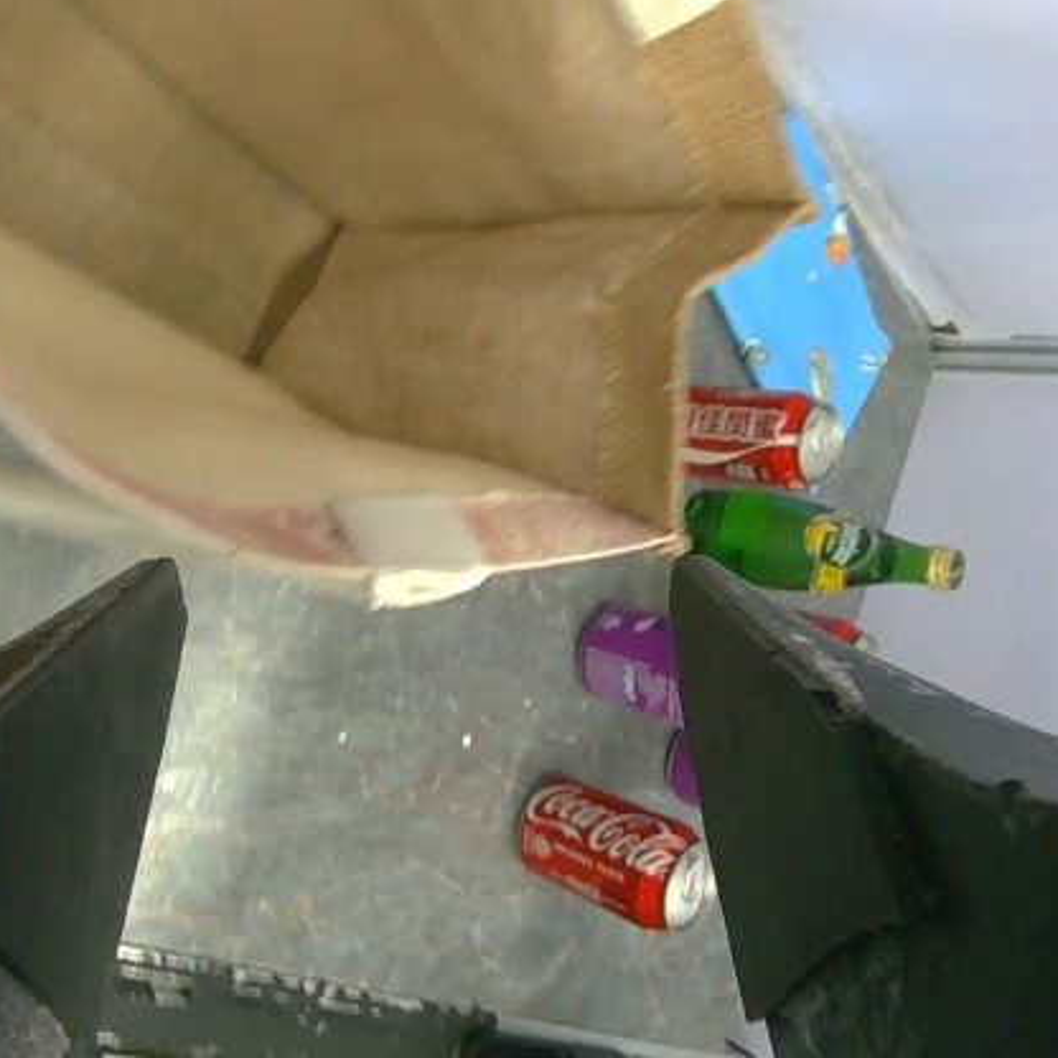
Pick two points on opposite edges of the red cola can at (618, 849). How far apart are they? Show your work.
True size ≈ 6.3 cm
Edges: (592, 902), (640, 806)
Size in pixels = √((640 - 592)² + (902 - 806)²) = 107 px
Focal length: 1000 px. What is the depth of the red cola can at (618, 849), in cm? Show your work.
Distance = focal length × true size / size in pixels = 1000 × 6.3 / 107 = 58.9 cm
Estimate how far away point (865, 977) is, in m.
0.082
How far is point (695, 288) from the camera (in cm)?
28.7
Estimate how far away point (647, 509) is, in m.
0.298
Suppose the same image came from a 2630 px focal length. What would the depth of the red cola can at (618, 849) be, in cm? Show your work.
Distance = focal length × true size / size in pixels = 2630 × 6.3 / 107 = 154.9 cm
